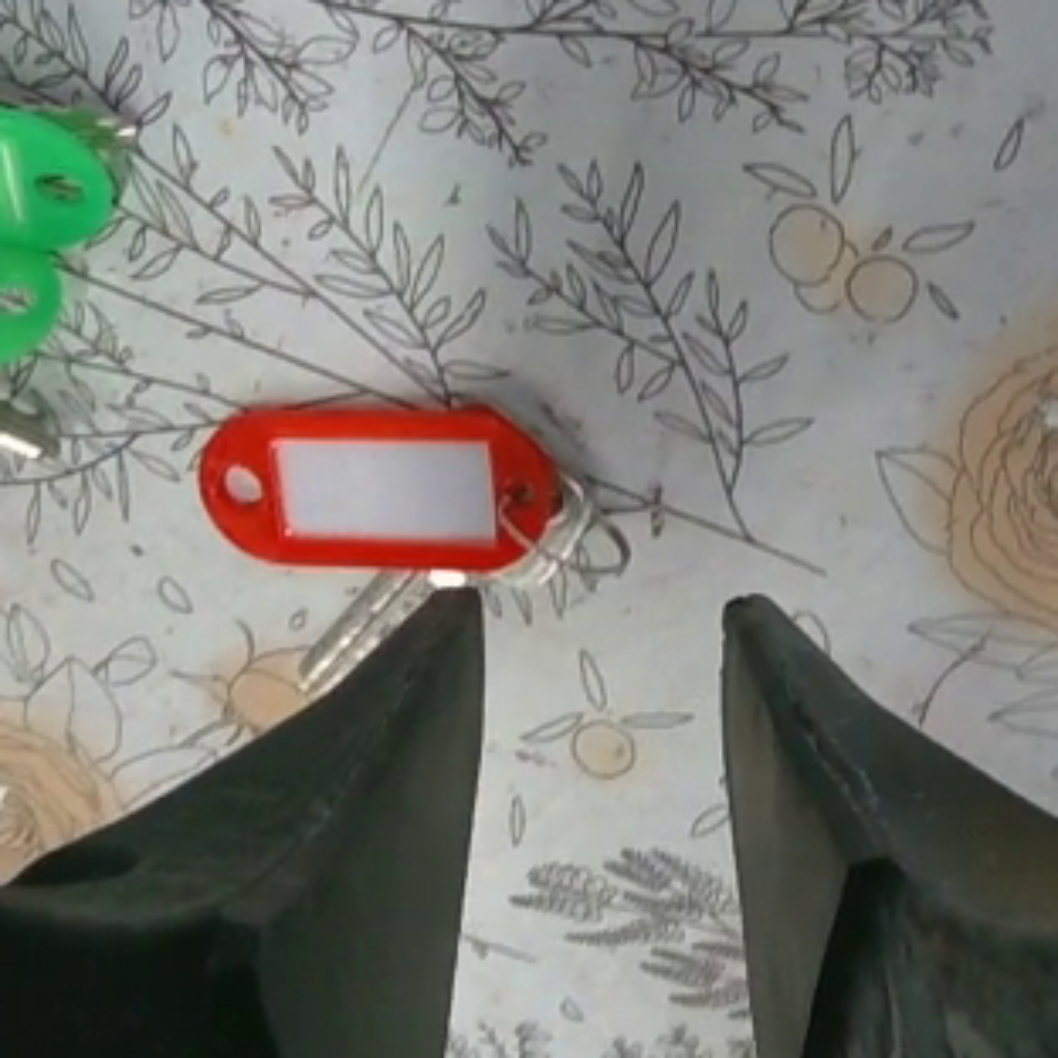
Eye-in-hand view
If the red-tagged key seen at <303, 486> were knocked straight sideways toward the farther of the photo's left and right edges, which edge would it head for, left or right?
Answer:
Right
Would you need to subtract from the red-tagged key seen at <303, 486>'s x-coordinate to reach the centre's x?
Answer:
No
